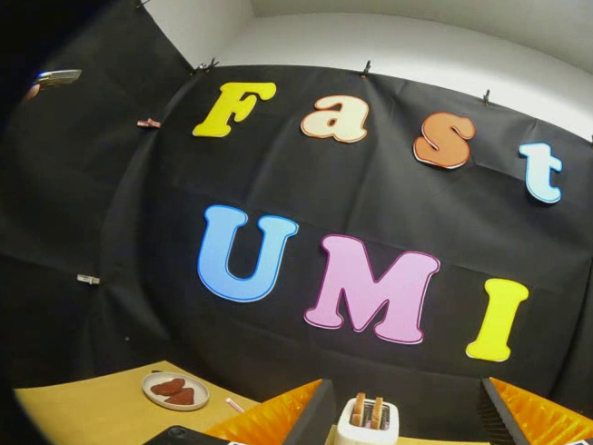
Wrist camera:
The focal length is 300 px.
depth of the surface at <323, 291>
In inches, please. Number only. 31.9
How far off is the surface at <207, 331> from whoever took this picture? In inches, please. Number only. 35.1
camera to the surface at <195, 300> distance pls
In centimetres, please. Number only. 92.9
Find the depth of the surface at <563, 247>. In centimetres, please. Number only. 65.1
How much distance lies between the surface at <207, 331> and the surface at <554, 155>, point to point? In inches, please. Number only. 54.9
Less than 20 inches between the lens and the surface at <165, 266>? No.
